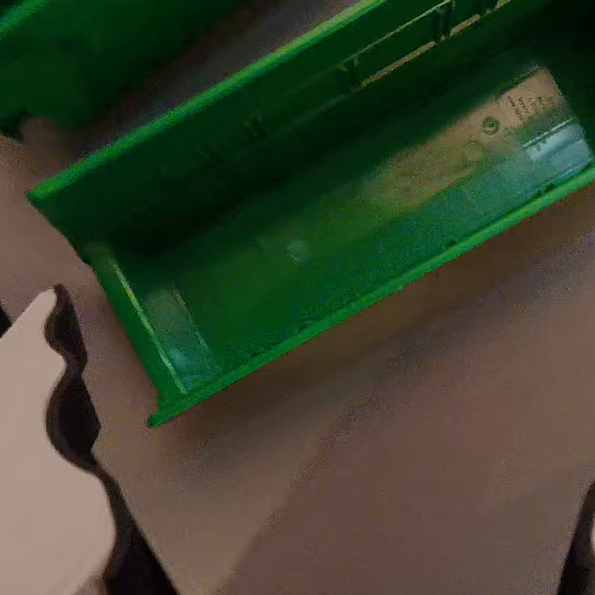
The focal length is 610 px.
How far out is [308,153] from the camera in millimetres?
326

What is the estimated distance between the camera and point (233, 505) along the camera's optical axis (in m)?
0.330

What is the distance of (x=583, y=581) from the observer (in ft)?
0.220

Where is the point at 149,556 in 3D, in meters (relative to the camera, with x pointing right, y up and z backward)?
(-0.081, -0.148, -0.347)

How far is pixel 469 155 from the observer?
12.72 inches

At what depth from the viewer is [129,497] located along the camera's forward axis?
340 mm

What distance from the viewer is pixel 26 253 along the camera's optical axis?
0.361 metres

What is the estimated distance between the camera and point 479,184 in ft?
1.053

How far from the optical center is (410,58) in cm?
28.1

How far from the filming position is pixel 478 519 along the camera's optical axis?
0.308 m
